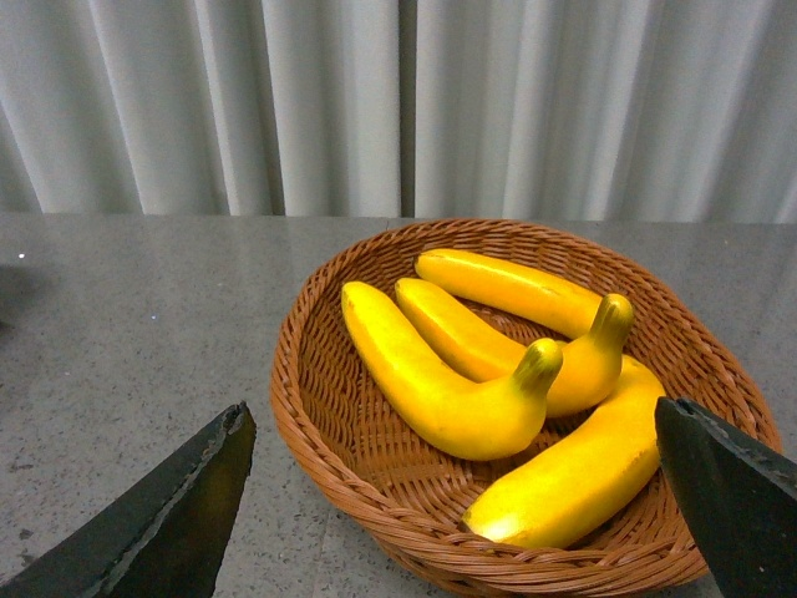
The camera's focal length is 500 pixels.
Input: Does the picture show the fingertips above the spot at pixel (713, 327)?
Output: no
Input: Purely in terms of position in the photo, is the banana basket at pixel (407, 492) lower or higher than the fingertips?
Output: lower
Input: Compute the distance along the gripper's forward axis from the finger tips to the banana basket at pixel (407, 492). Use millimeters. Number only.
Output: 103
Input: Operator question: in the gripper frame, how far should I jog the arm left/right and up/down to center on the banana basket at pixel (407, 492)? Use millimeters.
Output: 4 left / 150 down
